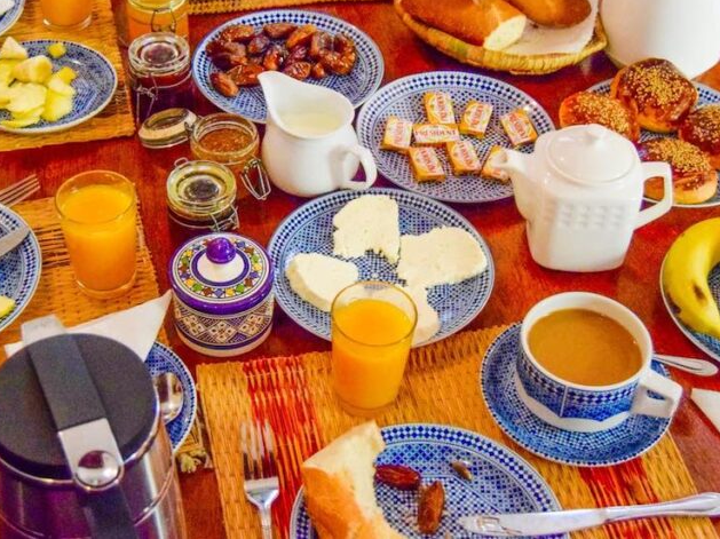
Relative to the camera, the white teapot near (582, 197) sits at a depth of 1.4 m.
